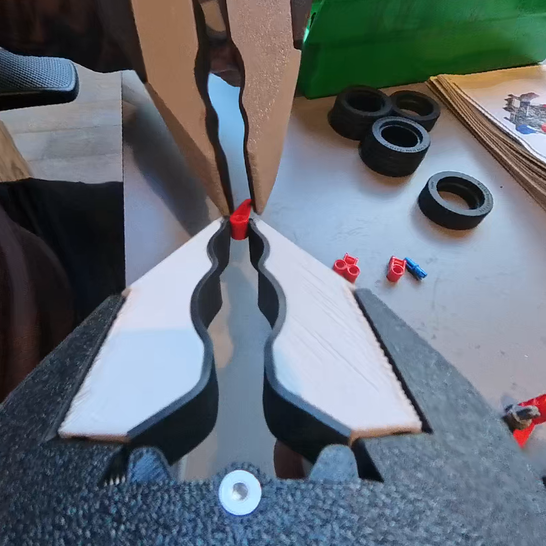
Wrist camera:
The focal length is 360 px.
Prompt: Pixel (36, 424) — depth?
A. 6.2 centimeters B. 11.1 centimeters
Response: A. 6.2 centimeters

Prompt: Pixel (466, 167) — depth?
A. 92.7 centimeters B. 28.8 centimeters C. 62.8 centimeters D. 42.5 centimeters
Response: B. 28.8 centimeters

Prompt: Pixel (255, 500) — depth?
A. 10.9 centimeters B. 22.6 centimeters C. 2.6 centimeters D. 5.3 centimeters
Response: D. 5.3 centimeters

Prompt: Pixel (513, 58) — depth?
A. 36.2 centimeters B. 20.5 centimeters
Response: A. 36.2 centimeters

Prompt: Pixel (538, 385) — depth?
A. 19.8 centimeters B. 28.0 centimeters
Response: A. 19.8 centimeters

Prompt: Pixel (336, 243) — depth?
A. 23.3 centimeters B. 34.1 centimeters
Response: A. 23.3 centimeters

